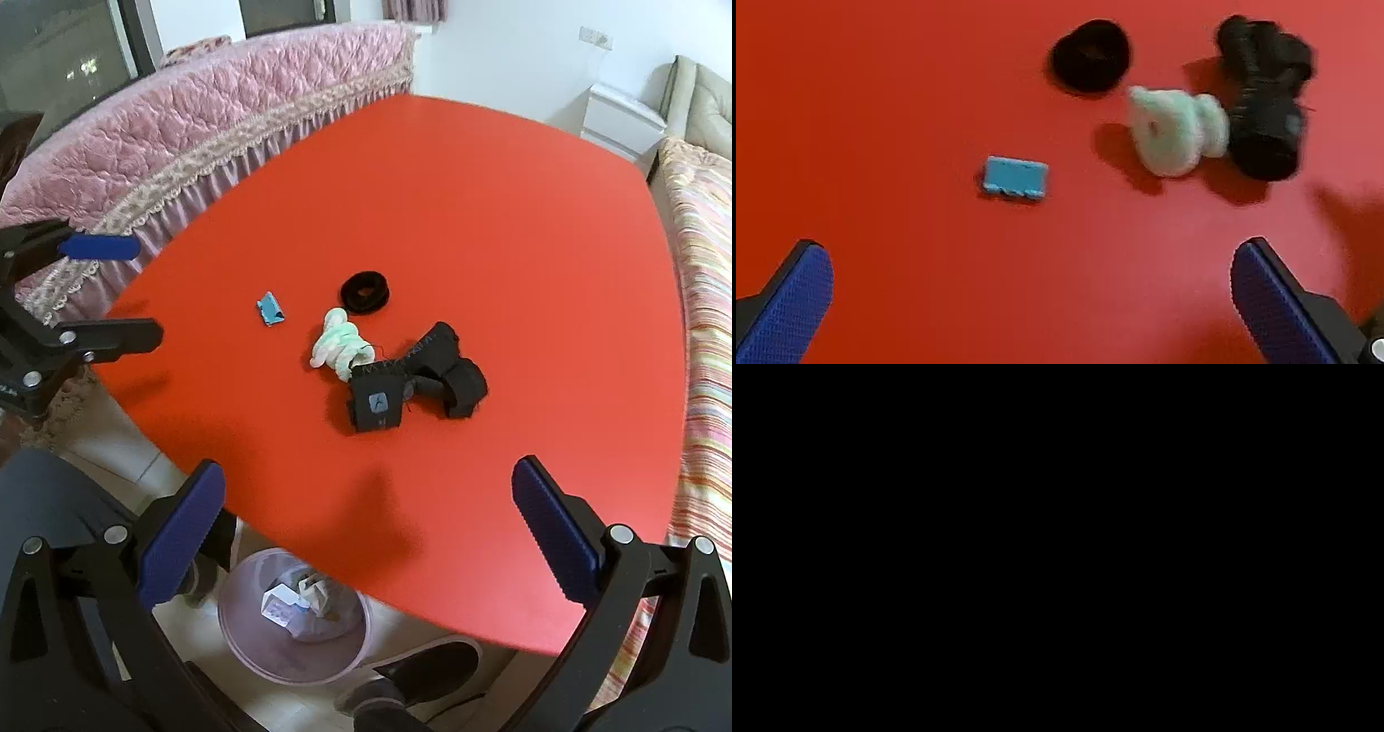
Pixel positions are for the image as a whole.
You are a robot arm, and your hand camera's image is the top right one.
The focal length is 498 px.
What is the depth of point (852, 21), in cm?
26.3
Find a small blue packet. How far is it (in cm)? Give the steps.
Location: (1015, 177)
Endpoints: (983, 173), (1045, 183)
Span in pixels = sqrt((1045 - 983)**2 + (183 - 173)**2) = 63 px
Actual span ~ 2.7 cm
Depth = focal length * actual span / span in pixels = 498 * 2.7 / 63 = 21.3 cm
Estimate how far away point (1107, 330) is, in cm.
18.2
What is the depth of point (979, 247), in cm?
19.9
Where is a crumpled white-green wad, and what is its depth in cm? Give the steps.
Location: (1177, 128)
Endpoints: (1130, 132), (1228, 132)
Span in pixels = 1228 - 1130 = 98 px
Actual span ~ 4.3 cm
Depth = focal length * actual span / span in pixels = 498 * 4.3 / 98 = 21.9 cm
